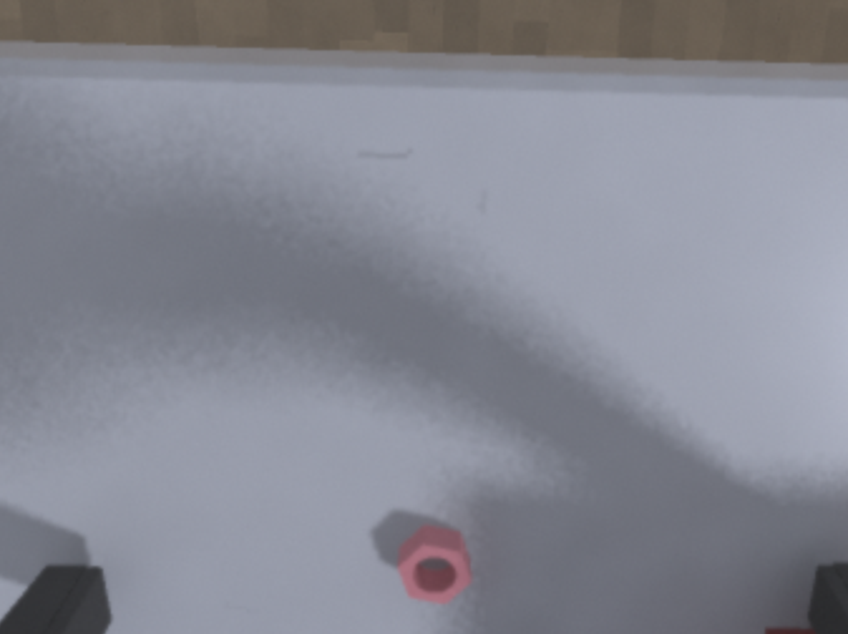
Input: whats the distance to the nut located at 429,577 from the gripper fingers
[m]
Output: About 0.005 metres.
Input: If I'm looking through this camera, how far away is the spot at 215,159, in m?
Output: Around 0.105 metres.
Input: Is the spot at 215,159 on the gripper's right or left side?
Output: For the spot at 215,159, it's left.
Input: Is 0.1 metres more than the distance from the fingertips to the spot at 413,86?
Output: yes
